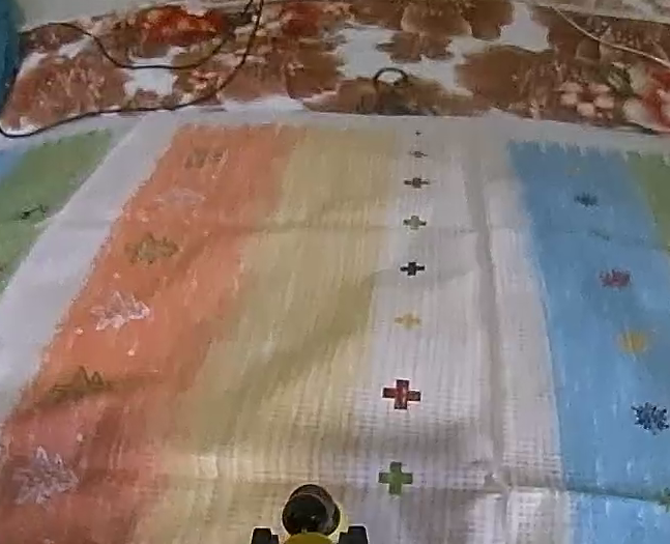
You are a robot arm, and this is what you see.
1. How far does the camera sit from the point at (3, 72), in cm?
Roughly 79.8cm.
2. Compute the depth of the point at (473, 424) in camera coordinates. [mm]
Roughly 318mm.
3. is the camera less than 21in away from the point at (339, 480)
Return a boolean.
True
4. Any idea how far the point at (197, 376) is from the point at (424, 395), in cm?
Roughly 13.1cm.
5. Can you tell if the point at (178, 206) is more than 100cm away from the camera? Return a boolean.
False
